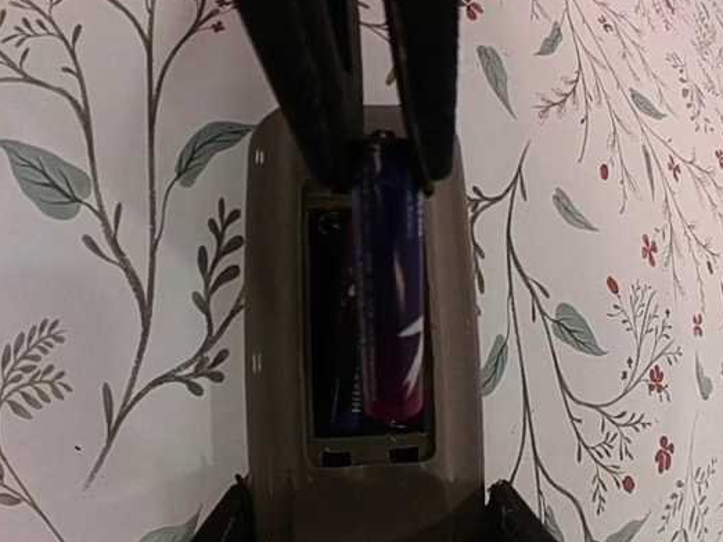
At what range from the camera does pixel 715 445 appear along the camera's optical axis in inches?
7.48

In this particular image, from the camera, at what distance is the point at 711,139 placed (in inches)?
9.44

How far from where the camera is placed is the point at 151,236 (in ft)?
0.36

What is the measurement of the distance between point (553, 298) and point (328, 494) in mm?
110

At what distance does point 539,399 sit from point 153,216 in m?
0.13

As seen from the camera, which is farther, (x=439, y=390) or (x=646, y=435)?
(x=646, y=435)

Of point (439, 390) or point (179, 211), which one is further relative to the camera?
point (179, 211)

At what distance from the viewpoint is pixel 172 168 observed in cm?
11.5

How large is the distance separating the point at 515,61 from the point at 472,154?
0.181 ft

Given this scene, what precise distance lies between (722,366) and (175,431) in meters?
0.26

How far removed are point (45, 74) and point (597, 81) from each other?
0.22 metres

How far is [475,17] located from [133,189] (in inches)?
5.70

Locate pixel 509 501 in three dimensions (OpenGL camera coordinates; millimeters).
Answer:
(28, -45, -81)

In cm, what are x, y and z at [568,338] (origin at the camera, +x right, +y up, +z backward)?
(7.4, -2.4, -15.6)

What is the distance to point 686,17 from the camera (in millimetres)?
274

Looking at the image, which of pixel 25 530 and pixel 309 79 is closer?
pixel 309 79

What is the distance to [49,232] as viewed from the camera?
0.10 metres

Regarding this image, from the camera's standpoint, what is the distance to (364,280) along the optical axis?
0.07 meters

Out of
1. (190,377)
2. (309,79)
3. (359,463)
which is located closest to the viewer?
(309,79)

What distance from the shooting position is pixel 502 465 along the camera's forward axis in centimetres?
13.7

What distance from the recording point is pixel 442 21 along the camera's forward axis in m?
0.05

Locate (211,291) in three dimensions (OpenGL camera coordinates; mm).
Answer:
(-37, -5, -114)

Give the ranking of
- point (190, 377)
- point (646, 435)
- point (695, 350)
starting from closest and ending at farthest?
1. point (190, 377)
2. point (646, 435)
3. point (695, 350)
